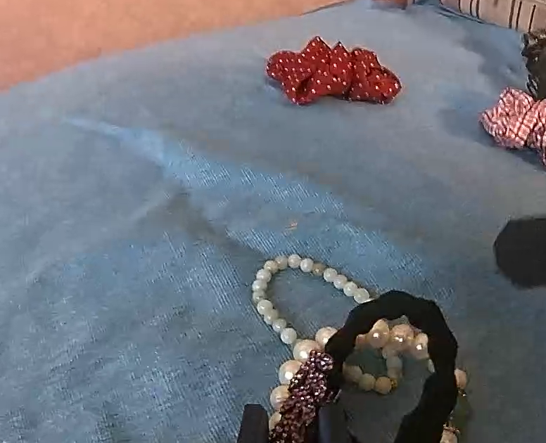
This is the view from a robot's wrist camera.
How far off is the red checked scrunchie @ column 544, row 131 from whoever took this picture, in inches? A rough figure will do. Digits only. 10
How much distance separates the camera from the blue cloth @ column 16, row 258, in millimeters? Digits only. 190
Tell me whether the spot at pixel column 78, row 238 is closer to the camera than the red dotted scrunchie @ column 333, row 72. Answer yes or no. Yes.
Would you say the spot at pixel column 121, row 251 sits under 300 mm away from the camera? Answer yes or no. Yes.
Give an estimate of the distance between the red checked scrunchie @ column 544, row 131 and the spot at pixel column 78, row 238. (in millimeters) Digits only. 302
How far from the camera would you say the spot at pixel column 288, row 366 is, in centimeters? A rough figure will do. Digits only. 14
